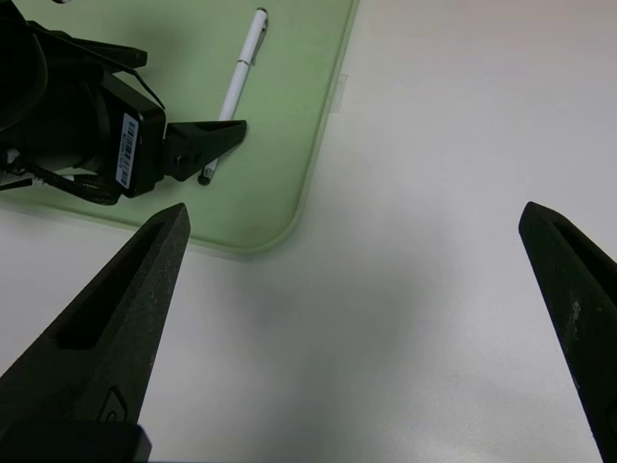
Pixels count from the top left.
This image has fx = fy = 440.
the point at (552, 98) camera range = 27.0 cm
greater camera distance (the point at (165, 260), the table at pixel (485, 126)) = the table at pixel (485, 126)
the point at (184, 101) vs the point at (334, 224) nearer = the point at (334, 224)
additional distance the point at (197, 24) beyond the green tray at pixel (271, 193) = 5.2 cm
